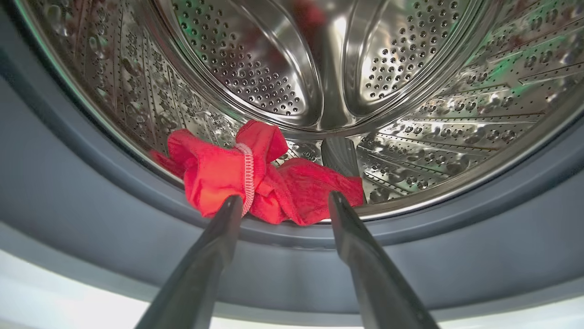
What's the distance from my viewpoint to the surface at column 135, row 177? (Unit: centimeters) approximately 15.7 centimeters
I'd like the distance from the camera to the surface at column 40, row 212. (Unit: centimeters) approximately 10.0 centimeters
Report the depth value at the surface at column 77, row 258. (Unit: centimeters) approximately 10.6 centimeters
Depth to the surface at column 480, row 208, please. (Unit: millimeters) approximately 160 millimeters
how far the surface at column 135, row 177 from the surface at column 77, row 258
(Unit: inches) approximately 2.4 inches
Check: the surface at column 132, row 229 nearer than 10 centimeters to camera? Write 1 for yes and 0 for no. 0
